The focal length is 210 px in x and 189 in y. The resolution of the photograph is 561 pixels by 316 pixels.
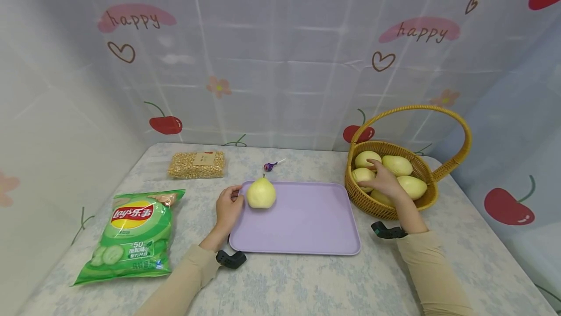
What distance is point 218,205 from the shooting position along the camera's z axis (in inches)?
20.02

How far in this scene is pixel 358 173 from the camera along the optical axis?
1.833 feet

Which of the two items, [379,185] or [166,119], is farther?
[166,119]

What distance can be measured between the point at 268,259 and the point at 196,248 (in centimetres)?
15.4

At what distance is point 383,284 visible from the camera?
43.0 cm

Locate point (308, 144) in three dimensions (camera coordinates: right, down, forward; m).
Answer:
(0.105, -0.051, 0.734)

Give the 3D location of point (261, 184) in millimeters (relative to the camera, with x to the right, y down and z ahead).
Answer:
(-44, 75, 525)

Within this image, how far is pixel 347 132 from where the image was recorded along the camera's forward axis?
67.4 centimetres

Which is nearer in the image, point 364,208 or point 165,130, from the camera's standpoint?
point 364,208

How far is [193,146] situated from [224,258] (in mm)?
448

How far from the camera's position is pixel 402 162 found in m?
0.603

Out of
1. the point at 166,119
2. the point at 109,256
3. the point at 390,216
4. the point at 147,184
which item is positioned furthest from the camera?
the point at 166,119

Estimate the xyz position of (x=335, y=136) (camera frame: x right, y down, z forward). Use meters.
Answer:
(0.187, -0.078, 0.687)

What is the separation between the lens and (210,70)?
533mm

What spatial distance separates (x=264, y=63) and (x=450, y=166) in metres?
0.534

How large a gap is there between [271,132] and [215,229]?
380mm

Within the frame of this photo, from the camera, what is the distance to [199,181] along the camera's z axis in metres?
0.618

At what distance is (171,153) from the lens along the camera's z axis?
69.8 centimetres

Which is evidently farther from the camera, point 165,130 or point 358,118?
point 165,130

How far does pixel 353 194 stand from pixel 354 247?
14.6 centimetres

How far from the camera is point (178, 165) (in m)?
0.606

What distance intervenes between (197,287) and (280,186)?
324 mm

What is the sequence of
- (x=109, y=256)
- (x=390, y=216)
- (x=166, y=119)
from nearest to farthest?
1. (x=109, y=256)
2. (x=390, y=216)
3. (x=166, y=119)
